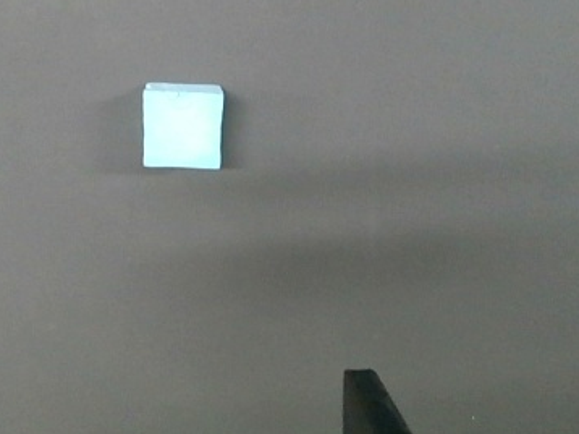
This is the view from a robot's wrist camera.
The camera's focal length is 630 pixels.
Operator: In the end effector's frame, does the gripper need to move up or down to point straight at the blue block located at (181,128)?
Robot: Up.
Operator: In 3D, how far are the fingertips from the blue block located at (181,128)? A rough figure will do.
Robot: About 34 centimetres.
